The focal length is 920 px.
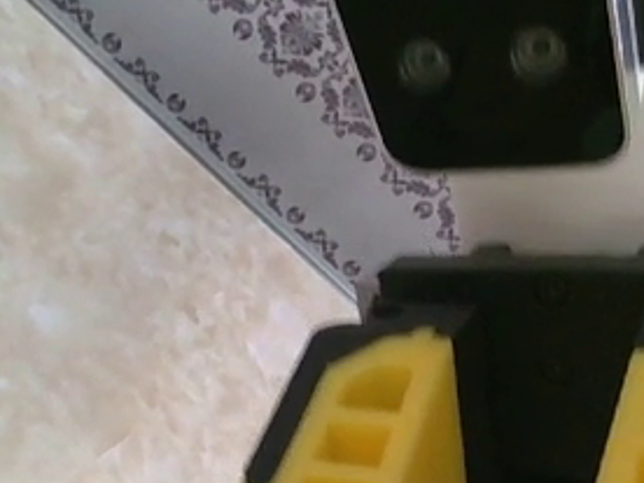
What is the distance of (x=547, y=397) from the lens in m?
0.166

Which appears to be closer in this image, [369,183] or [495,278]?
[495,278]

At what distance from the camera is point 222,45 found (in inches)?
25.80

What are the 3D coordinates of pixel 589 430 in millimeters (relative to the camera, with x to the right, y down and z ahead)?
(49, 35, 164)

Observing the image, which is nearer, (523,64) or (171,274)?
(523,64)

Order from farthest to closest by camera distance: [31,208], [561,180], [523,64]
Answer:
[31,208] > [561,180] > [523,64]

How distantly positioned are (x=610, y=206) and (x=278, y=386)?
37.4 cm

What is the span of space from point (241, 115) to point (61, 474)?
349 mm

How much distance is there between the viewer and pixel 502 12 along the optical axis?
0.142m

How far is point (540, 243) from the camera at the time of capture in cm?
17.9

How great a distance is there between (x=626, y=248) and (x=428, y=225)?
0.511 m

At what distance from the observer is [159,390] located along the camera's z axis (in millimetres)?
458

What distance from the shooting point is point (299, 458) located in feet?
0.446

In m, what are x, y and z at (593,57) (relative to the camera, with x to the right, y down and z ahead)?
(0.041, -0.028, 0.141)

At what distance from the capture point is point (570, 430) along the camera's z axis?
0.166 m

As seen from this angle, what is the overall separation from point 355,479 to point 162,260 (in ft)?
1.307

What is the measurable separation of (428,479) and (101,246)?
0.379 m

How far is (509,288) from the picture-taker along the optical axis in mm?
163

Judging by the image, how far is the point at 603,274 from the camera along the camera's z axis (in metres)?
0.154

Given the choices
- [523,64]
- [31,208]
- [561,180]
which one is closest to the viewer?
[523,64]

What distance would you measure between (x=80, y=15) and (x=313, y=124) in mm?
180

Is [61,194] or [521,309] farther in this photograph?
[61,194]

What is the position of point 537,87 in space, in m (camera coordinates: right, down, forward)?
(0.035, -0.024, 0.148)
